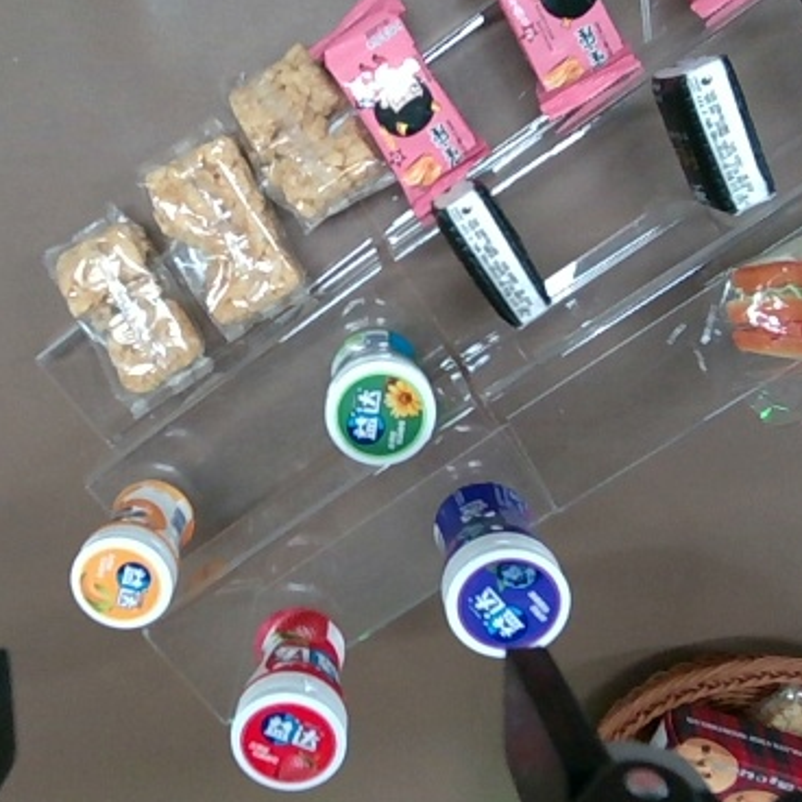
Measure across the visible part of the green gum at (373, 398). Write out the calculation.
True span ≈ 5.4 cm
Edges: (325, 398), (434, 398)
Span in pixels = 434 − 325 = 109 px
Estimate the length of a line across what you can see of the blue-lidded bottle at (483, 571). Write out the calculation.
True span ≈ 4.9 cm
Edges: (440, 584), (550, 553)
Span in pixels = √((550 − 440)² + (584 − 553)²) = 114 px
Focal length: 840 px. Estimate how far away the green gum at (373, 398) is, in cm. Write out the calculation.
Depth = focal length × true span ÷ span in pixels = 840 × 5.4 ÷ 109 = 41.6 cm
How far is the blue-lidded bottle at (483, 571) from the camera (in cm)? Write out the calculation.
Depth = focal length × true span ÷ span in pixels = 840 × 4.9 ÷ 114 = 36.1 cm
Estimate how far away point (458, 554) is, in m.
0.380
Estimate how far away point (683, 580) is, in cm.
60.9
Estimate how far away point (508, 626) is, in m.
0.370
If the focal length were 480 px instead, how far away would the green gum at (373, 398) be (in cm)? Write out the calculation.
Depth = focal length × true span ÷ span in pixels = 480 × 5.4 ÷ 109 = 23.8 cm
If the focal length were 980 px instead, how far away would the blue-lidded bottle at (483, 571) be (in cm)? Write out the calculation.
Depth = focal length × true span ÷ span in pixels = 980 × 4.9 ÷ 114 = 42.1 cm
